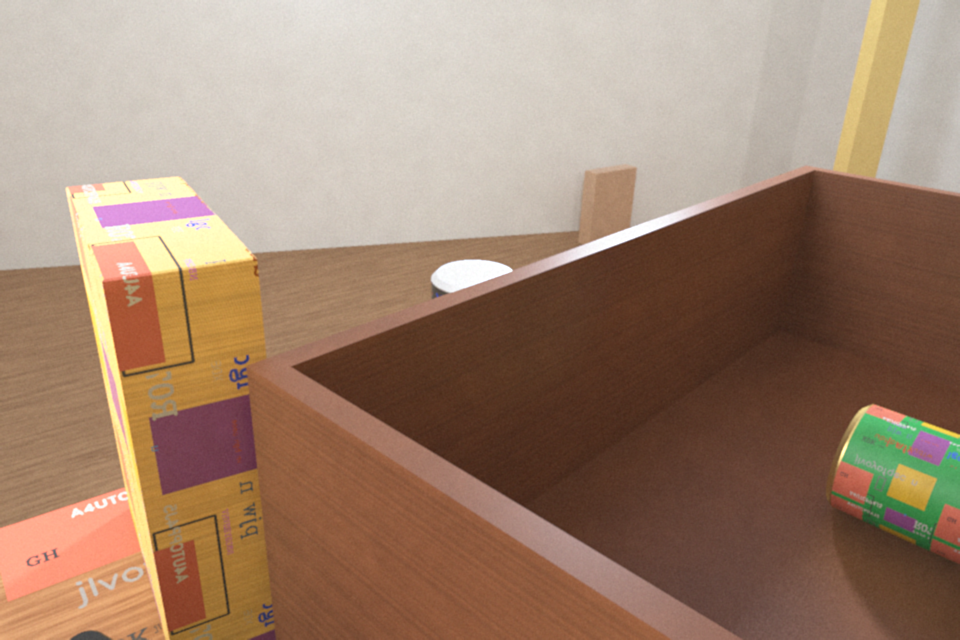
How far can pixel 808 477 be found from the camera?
0.541m

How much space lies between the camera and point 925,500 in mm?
442

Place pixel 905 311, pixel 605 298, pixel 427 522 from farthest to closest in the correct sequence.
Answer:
pixel 905 311 > pixel 605 298 > pixel 427 522

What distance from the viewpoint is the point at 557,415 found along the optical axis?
1.624ft

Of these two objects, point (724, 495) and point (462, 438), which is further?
point (724, 495)

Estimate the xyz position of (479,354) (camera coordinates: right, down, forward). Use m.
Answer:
(0.000, 0.019, 0.413)

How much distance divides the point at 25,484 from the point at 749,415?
6.668 ft

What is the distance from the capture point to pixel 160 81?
10.788 feet

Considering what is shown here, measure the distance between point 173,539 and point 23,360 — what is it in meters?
2.719

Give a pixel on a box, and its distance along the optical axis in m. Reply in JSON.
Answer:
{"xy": [181, 397], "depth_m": 0.318}

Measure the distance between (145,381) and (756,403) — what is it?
1.632 ft

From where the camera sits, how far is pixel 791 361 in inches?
27.93

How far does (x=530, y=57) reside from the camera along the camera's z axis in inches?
147.40

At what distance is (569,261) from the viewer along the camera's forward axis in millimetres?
450

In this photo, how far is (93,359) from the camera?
265.7cm

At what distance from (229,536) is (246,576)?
0.091 ft

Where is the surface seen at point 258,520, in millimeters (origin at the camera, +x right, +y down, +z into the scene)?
(-107, 97, 362)
